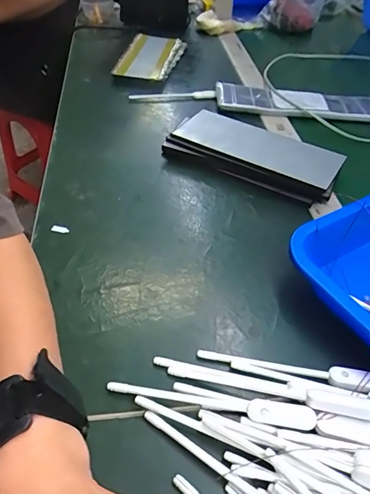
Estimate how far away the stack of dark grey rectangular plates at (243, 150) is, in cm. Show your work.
Opposite edges: (172, 131), (333, 185)
Real size ≈ 21.6 cm
Size in pixels = √((333 − 172)² + (185 − 131)²) = 170 px
Focal length ≈ 400 px
Distance from the camera = focal length × real size ÷ size in pixels = 400 × 21.6 ÷ 170 = 50.8 cm
